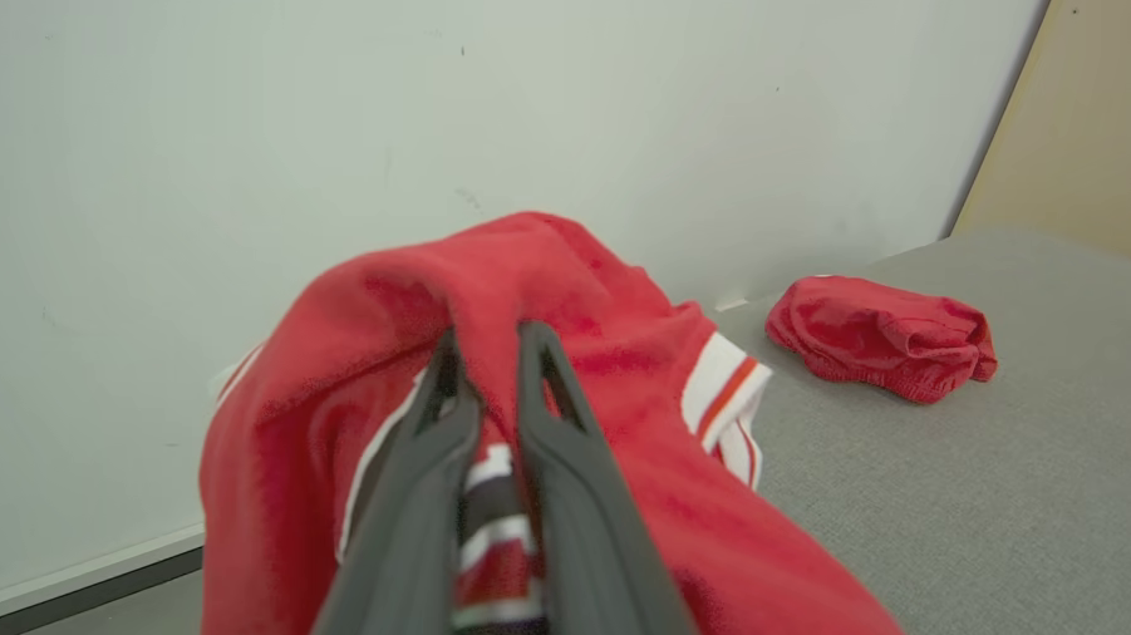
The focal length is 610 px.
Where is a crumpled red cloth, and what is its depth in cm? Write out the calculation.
Position in the image: (879, 336)
Opposite edges: (871, 384), (895, 287)
Apparent size = √((895 - 871)² + (384 - 287)²) = 100 px
Real size ≈ 8.9 cm
Distance from the camera = focal length · real size / apparent size = 610 · 8.9 / 100 = 54.3 cm
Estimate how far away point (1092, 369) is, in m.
0.59
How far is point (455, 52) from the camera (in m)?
0.64
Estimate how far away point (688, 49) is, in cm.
80.9
